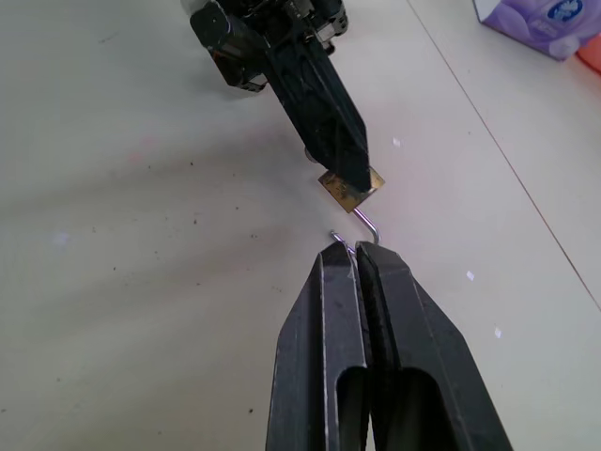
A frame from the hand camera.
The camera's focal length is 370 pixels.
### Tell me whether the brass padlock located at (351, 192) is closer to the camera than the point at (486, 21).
yes

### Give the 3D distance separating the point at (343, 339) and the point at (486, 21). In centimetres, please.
38.6 cm

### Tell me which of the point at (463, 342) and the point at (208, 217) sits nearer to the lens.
the point at (463, 342)

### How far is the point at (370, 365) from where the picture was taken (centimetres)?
6.3 cm

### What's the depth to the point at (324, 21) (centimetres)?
16.3 cm

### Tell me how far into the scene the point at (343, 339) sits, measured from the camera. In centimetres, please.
6.3 cm

